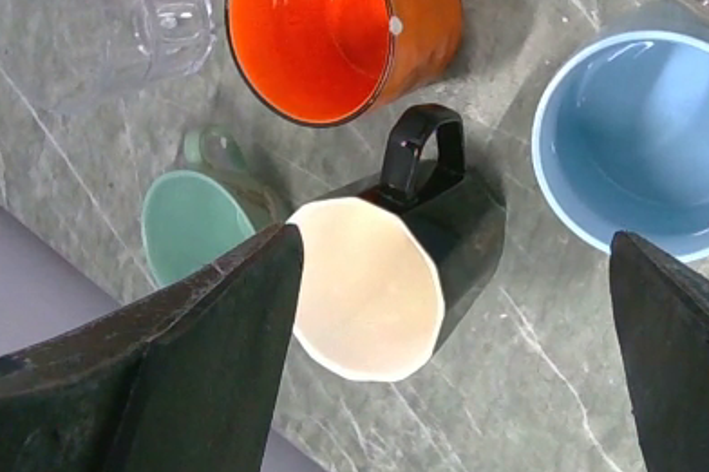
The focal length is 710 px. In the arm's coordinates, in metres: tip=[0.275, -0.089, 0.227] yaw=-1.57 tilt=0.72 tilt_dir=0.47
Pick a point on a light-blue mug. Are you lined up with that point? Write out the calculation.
Light-blue mug: at (661, 125)
Going straight down, the gripper lands at: (634, 94)
Offset right in the picture ≈ 0.013 m
Offset up in the picture ≈ -0.015 m
Picture right, in the arm's axes = (cos(yaw), sin(yaw)) = (cos(-1.57), sin(-1.57)) = (0.001, -1.000)
Picture up, in the arm's axes = (-sin(yaw), cos(yaw)) = (1.000, 0.001)
Move = offset right × picture right + offset up × picture up = 0.013 × (0.001, -1.000) + (-0.015) × (1.000, 0.001) = (-0.015, -0.013) m
New position = tip + move = (0.275, -0.089) + (-0.015, -0.013) = (0.260, -0.102) m
Length of the move = √((-0.015)² + (-0.013)²) = 0.01985 m
Lined up (within 0.02 m)? 0.01985 < 0.02, so yes
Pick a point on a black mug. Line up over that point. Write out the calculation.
Black mug: at (402, 246)
Going straight down, the gripper lands at: (634, 94)
Offset right in the picture ≈ -0.072 m
Offset up in the picture ≈ -0.051 m
Picture right, in the arm's axes = (cos(yaw), sin(yaw)) = (cos(-1.57), sin(-1.57)) = (0.001, -1.000)
Picture up, in the arm's axes = (-sin(yaw), cos(yaw)) = (1.000, 0.001)
Move = offset right × picture right + offset up × picture up = -0.072 × (0.001, -1.000) + (-0.051) × (1.000, 0.001) = (-0.051, 0.072) m
New position = tip + move = (0.275, -0.089) + (-0.051, 0.072) = (0.224, -0.017) m
Length of the move = √((-0.051)² + 0.072²) = 0.088 m
Lined up to begin with (within 0.02 m)? 0.088 ≥ 0.02, so no
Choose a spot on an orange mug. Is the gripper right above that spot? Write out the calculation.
Orange mug: at (342, 11)
Going straight down, the gripper lands at: (634, 94)
Offset right in the picture ≈ -0.159 m
Offset up in the picture ≈ 0.036 m
Picture right, in the arm's axes = (cos(yaw), sin(yaw)) = (cos(-1.57), sin(-1.57)) = (0.001, -1.000)
Picture up, in the arm's axes = (-sin(yaw), cos(yaw)) = (1.000, 0.001)
Move = offset right × picture right + offset up × picture up = -0.159 × (0.001, -1.000) + 0.036 × (1.000, 0.001) = (0.036, 0.159) m
New position = tip + move = (0.275, -0.089) + (0.036, 0.159) = (0.311, 0.070) m
Length of the move = √(0.036² + 0.159²) = 0.163 m
Lined up (within 0.02 m)? 0.163 ≥ 0.02, so no
